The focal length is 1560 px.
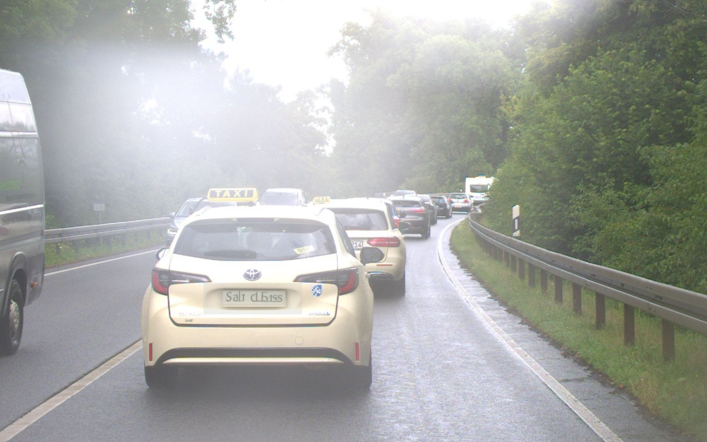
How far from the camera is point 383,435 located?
993cm

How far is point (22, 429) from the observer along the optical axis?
1009 centimetres

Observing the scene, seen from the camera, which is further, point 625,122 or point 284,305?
point 625,122

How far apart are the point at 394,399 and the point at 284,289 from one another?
1.27 metres

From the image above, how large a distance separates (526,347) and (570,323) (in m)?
1.66

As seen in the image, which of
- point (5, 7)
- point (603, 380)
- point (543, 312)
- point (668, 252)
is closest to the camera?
point (603, 380)

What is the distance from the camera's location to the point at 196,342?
11091 mm

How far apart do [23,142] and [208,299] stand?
4355 mm

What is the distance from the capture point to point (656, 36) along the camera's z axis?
3112cm

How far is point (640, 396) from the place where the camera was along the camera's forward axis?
11928 millimetres

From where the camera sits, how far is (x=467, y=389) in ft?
40.5

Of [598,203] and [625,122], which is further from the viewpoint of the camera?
[625,122]

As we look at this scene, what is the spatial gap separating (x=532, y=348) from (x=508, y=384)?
3065 mm

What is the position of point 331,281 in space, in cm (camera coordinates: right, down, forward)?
(-16, 43, 1121)

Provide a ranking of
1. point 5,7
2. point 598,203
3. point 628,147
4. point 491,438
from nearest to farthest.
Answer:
point 491,438
point 598,203
point 628,147
point 5,7

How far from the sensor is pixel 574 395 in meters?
12.0

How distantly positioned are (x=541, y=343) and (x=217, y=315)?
19.1ft

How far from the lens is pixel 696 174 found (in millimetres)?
20985

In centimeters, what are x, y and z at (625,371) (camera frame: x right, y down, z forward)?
(218, 119, 1252)

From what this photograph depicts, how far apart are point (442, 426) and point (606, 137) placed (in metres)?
18.8

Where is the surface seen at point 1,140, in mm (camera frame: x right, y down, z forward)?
(-3120, -708, 13831)

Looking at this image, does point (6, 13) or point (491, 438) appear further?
point (6, 13)

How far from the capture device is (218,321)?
36.4 feet
